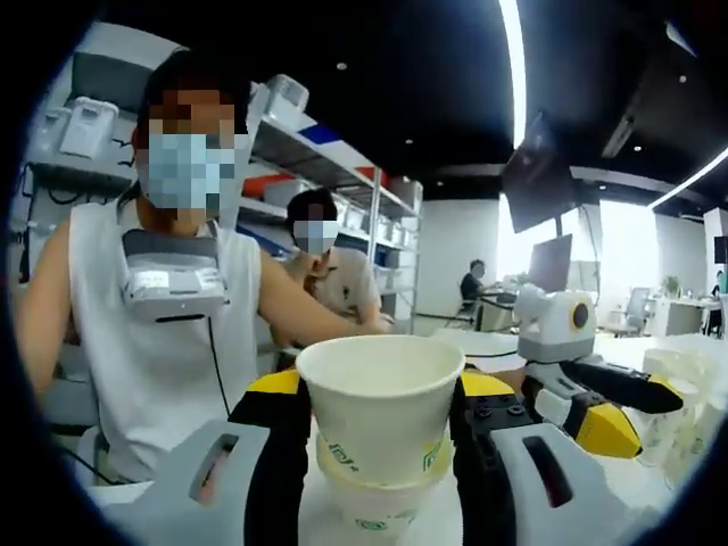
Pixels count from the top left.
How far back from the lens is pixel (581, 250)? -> 3.06 metres
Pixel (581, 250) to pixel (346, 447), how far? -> 4.63 metres
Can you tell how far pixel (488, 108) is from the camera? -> 2.16 metres
